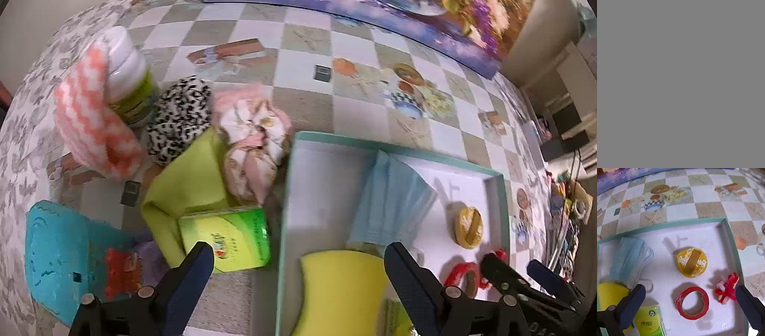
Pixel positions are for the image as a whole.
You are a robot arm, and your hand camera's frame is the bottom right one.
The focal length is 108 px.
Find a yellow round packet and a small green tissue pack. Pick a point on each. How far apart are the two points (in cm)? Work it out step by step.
Yellow round packet: at (692, 263), depth ~ 17.4 cm
Small green tissue pack: at (650, 322), depth ~ 14.0 cm
Difference in the image plane ~ 11.5 cm
Depth difference = 17.4 - 14.0 = 3.4 cm
Distance = sqrt(difference in the image plane**2 + depth difference**2) = sqrt(11.5**2 + 3.4**2) = 12.0 cm
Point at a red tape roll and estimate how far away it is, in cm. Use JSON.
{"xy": [692, 302], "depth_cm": 17.3}
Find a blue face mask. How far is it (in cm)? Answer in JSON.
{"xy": [628, 259], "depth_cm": 17.0}
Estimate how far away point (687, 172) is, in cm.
27.2
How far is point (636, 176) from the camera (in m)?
0.267
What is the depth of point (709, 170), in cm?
27.5
